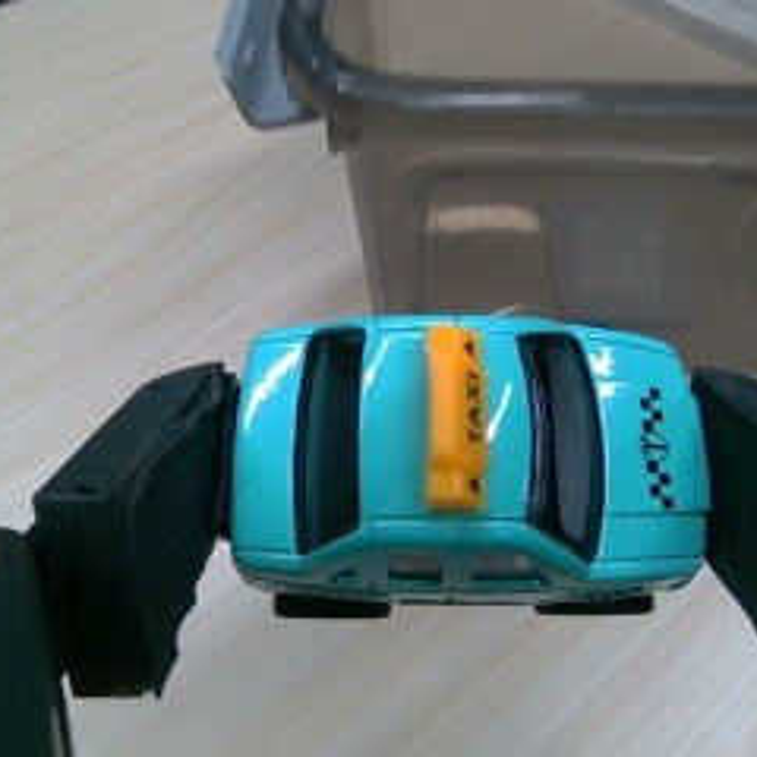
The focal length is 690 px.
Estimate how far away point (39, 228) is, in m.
0.307
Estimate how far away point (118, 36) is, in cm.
39.8
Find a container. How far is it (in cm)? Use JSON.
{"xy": [604, 181], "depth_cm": 17.0}
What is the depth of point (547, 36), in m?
0.387
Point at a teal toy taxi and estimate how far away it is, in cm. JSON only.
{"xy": [471, 462], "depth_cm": 7.8}
